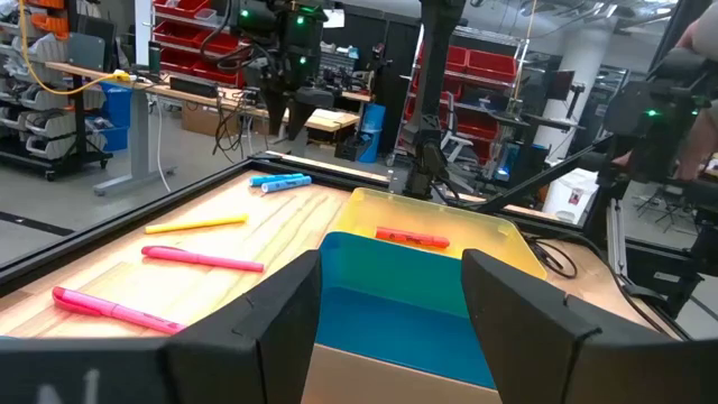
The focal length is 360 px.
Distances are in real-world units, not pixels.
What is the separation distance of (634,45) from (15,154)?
5958 mm

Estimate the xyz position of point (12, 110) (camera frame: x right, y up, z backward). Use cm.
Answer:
(-236.6, 64.1, -243.8)

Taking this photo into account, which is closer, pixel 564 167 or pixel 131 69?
pixel 564 167

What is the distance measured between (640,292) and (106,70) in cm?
276.4

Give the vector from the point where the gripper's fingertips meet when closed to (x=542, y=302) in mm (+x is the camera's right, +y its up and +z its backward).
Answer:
(25, 0, 39)

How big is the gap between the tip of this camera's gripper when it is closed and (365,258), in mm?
305

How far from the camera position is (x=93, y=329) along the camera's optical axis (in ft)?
1.001

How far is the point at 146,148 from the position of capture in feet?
8.667

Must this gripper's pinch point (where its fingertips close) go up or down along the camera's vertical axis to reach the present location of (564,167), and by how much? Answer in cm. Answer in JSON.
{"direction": "up", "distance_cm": 9.1}

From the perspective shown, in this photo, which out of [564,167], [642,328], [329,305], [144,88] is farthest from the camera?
[144,88]

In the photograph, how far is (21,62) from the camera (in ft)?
7.297

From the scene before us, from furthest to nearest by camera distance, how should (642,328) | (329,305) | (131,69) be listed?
1. (131,69)
2. (329,305)
3. (642,328)

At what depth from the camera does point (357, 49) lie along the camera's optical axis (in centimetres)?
423.8

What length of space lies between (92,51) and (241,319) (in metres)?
2.824

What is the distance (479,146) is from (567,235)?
3.099 metres

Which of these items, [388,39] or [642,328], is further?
[388,39]

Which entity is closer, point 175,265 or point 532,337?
point 532,337

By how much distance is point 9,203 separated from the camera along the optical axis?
2087mm

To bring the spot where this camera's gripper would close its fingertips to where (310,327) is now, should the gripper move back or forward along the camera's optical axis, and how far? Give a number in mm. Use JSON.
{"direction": "back", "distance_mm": 20}

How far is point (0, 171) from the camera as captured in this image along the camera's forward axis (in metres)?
2.445

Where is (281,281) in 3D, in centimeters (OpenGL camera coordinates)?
(-1.8, -1.7, -8.1)

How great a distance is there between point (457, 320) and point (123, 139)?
3519mm

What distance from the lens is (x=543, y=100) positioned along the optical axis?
3.597m

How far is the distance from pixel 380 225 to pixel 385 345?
28.4 centimetres

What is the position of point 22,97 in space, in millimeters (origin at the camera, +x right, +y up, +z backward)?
(-2165, 690, -2296)

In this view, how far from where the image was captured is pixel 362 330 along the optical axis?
0.367 m

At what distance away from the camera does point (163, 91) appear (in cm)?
206.8
